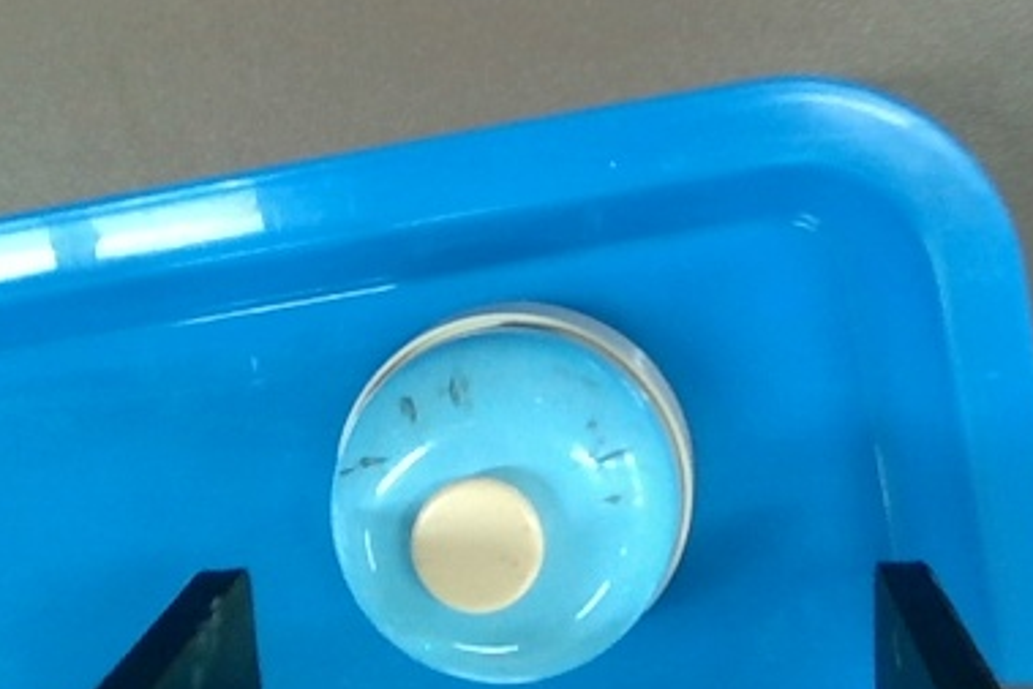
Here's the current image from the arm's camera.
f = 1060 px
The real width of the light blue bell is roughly 2.3in.
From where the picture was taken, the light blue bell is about 6.2in away.
